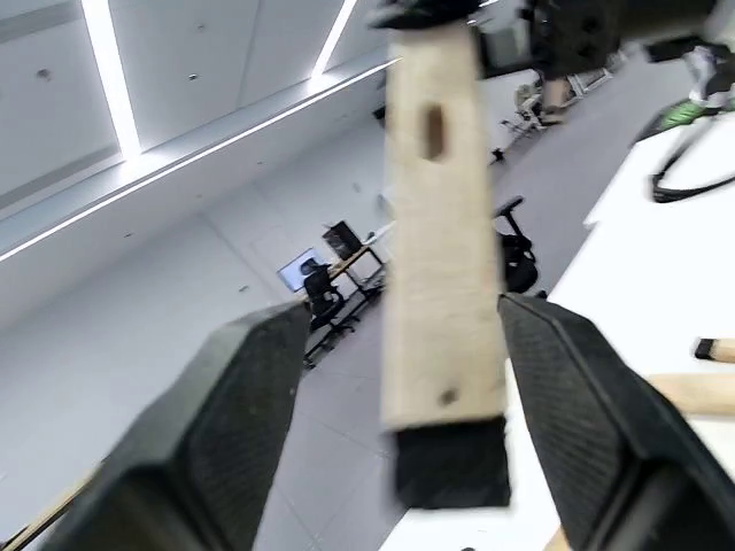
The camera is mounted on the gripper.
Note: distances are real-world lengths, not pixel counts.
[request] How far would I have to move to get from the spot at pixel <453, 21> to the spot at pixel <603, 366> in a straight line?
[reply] 216 millimetres
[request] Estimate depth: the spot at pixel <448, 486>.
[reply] 99 millimetres
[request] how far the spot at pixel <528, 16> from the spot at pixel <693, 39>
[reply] 118 millimetres
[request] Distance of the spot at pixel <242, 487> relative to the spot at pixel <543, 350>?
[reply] 64 millimetres
